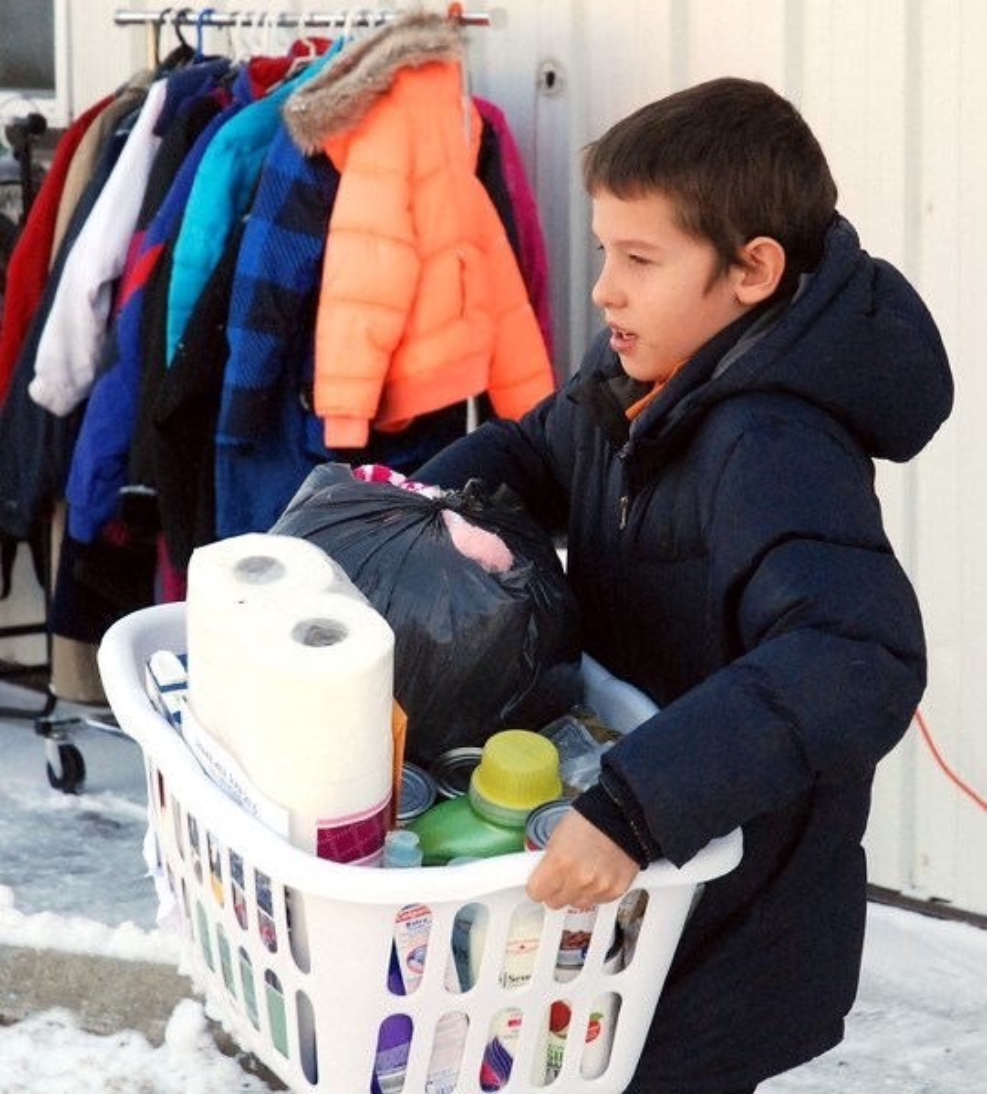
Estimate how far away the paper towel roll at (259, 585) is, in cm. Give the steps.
Edges: (189, 678), (365, 599)
Actual size ≈ 16.3 cm
Apparent size = √((365 − 189)² + (678 − 599)²) = 193 px
Focal length ≈ 2830 px
Distance = focal length × actual size ÷ apparent size = 2830 × 16.3 ÷ 193 = 239.0 cm
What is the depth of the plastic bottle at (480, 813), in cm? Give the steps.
Edges: (542, 734), (424, 865)
Actual size ≈ 15.5 cm
Apparent size = √((542 − 424)² + (865 − 734)²) = 176 px
Distance = focal length × actual size ÷ apparent size = 2830 × 15.5 ÷ 176 = 249.2 cm
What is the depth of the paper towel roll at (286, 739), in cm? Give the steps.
Edges: (333, 593), (333, 862)
Actual size ≈ 21.9 cm
Apparent size = 862 − 593 = 269 px
Distance = focal length × actual size ÷ apparent size = 2830 × 21.9 ÷ 269 = 230.4 cm
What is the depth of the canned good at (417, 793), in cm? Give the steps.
Edges: (412, 763), (404, 825)
Actual size ≈ 5.6 cm
Apparent size = √((412 − 404)² + (825 − 763)²) = 63 px
Distance = focal length × actual size ÷ apparent size = 2830 × 5.6 ÷ 63 = 251.6 cm
